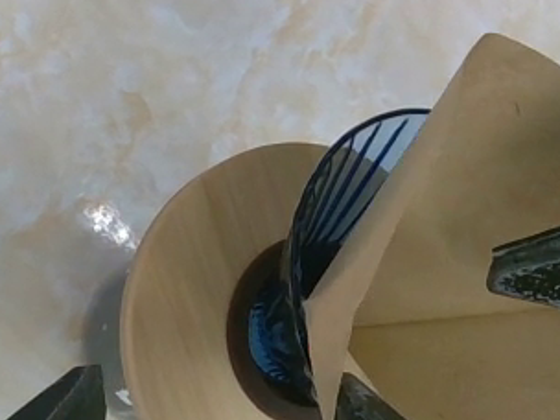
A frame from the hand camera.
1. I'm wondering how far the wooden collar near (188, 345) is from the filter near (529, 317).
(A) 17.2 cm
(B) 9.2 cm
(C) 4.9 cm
B
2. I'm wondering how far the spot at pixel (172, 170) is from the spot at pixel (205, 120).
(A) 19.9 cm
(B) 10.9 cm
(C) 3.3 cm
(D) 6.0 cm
C
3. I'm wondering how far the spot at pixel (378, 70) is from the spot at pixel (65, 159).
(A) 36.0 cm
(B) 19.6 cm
B
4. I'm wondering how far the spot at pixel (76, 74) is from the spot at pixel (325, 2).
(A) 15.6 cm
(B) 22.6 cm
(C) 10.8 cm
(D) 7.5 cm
A
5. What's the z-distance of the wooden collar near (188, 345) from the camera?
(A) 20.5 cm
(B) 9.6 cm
A
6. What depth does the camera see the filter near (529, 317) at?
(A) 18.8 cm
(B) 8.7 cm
A
